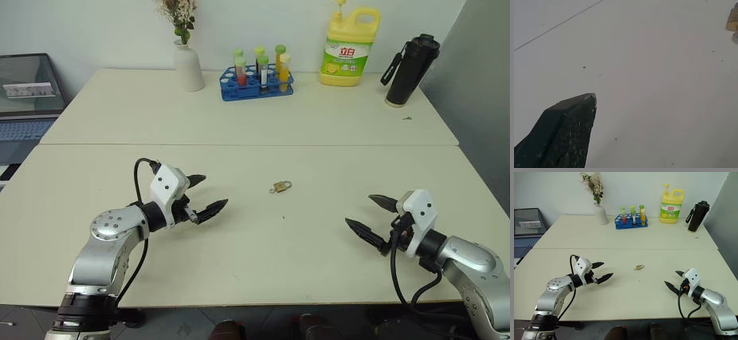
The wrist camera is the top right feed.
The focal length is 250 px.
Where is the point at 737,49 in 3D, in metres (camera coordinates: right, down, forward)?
(0.091, -0.028, 0.195)

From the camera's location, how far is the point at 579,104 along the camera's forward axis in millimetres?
89

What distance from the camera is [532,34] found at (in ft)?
0.875

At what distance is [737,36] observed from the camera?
20.4 cm

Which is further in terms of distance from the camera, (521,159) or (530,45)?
(530,45)

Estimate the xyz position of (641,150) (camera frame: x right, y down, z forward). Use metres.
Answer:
(0.009, 0.040, 0.151)

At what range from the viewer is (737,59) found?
0.187m

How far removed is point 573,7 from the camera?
0.940 ft

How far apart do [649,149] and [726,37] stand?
12.0 centimetres

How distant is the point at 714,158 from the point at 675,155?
2.2 centimetres

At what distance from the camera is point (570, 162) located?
78 millimetres

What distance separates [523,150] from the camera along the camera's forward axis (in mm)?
66

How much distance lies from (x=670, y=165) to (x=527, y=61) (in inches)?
6.43

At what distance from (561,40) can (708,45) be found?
0.453 ft

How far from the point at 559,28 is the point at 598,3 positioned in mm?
52

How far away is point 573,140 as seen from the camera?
8.1 cm

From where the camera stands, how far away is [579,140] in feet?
0.287

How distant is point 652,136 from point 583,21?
6.18 inches

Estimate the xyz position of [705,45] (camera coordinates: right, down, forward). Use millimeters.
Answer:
(66, -32, 204)
